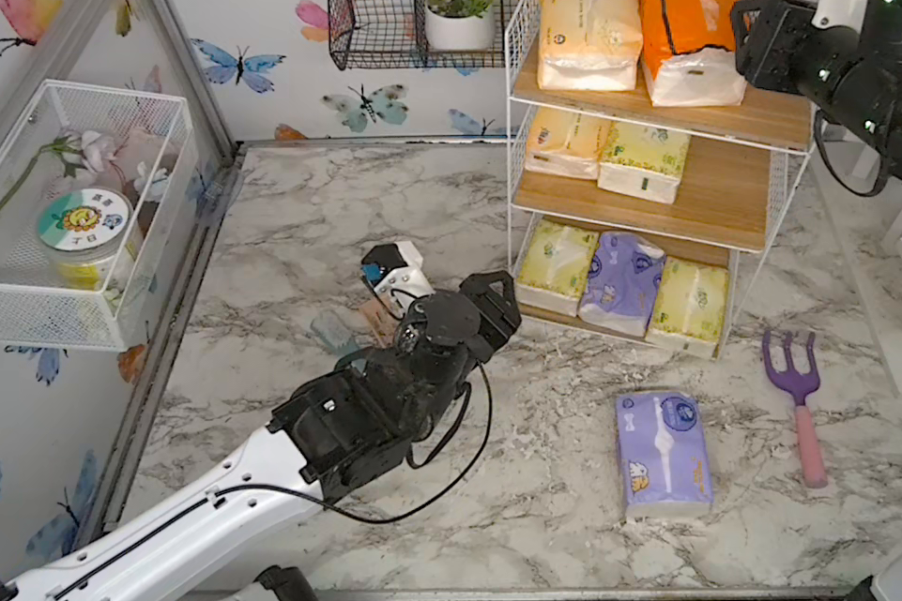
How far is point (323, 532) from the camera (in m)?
0.833
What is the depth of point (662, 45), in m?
0.664
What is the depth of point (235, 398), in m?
0.935
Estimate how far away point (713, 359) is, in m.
0.965
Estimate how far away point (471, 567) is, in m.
0.812
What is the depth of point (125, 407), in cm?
98.1
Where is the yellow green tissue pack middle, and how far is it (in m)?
(634, 160), 0.800 m
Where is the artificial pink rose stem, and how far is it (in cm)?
(87, 153), 76.5 cm
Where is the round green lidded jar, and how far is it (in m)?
(81, 231), 0.659 m
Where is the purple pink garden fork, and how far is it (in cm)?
(800, 382), 95.6 cm
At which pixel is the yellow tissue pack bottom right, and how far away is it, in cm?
(692, 300), 96.6 cm
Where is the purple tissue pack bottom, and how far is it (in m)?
(622, 288), 0.981 m
